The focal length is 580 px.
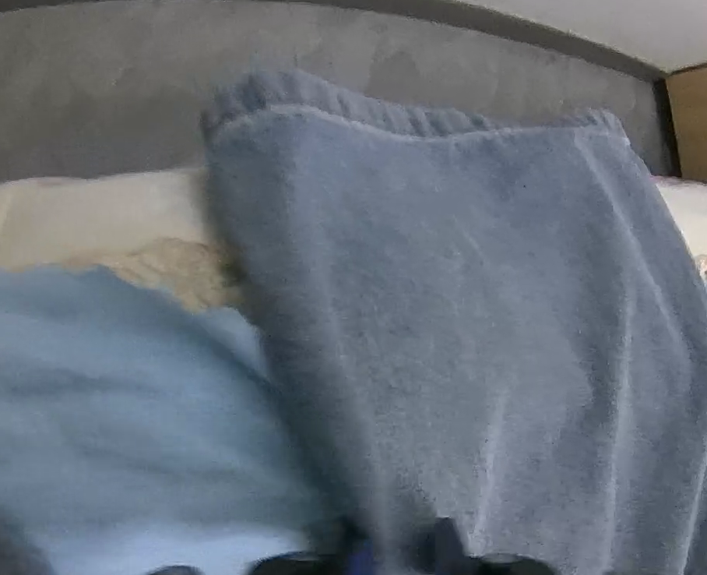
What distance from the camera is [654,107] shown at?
1182mm

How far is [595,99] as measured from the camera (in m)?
1.070

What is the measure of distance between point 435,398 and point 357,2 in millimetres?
792

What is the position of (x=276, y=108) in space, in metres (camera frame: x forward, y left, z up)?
(0.158, 0.022, 0.051)

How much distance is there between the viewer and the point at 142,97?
0.659 meters

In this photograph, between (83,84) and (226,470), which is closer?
(226,470)

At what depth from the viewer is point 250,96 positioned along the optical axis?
6.38 inches

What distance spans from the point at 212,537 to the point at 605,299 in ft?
0.506

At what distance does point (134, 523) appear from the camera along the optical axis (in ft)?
0.426

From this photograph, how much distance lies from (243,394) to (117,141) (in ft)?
1.952

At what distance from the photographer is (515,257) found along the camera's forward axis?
19.1 centimetres

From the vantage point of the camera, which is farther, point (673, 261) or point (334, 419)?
point (673, 261)

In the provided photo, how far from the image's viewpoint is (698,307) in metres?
0.218

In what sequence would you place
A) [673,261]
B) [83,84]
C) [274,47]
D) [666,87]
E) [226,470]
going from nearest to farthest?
1. [226,470]
2. [673,261]
3. [83,84]
4. [274,47]
5. [666,87]

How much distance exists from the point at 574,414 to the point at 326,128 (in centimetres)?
12.2

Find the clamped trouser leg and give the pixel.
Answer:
[464,329]

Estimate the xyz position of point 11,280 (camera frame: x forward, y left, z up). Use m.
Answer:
(0.132, 0.088, 0.006)

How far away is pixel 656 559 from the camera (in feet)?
0.633
